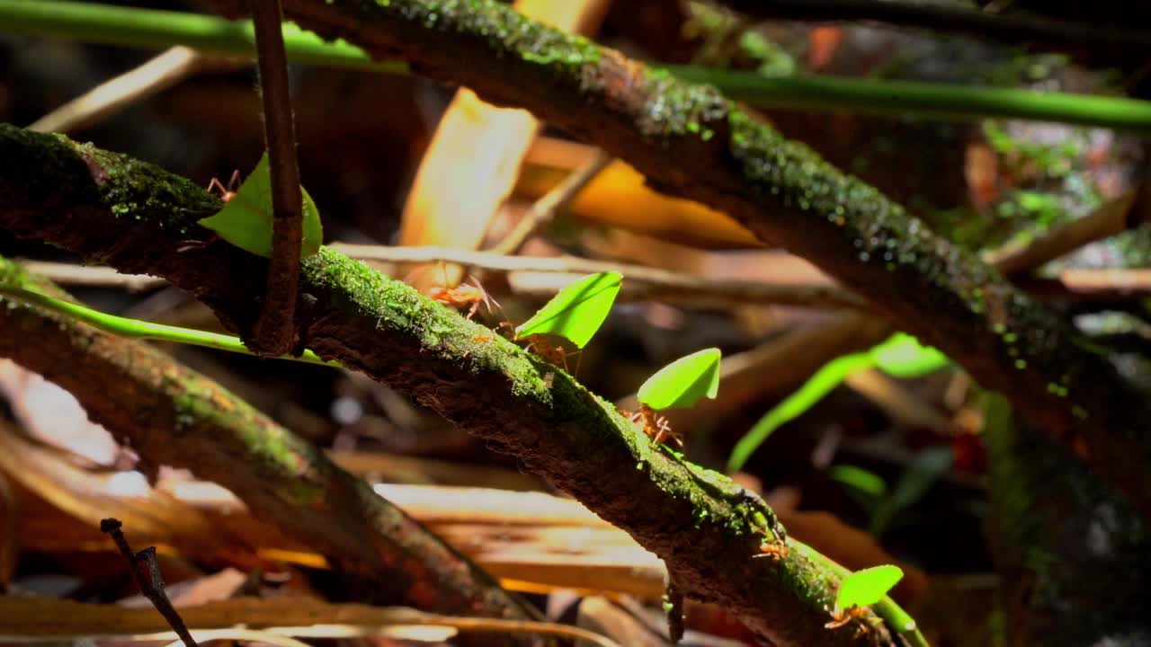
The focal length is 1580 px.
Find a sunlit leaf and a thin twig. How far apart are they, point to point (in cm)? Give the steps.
Sunlit leaf: at (797, 404), depth ≈ 26.6 cm
Thin twig: at (122, 91), depth ≈ 23.4 cm
Offset in the image plane ≈ 11.5 cm
Depth offset = 26.6 - 23.4 = 3.2 cm
Total distance = sqrt(offset in the image plane^2 + depth offset^2) = sqrt(11.5^2 + 3.2^2) = 11.9 cm
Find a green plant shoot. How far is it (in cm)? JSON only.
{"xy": [831, 376], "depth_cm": 26.8}
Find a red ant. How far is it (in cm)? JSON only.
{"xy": [539, 347], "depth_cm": 16.7}
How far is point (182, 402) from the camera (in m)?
0.196
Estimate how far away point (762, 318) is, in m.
0.340
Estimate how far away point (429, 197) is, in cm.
24.9
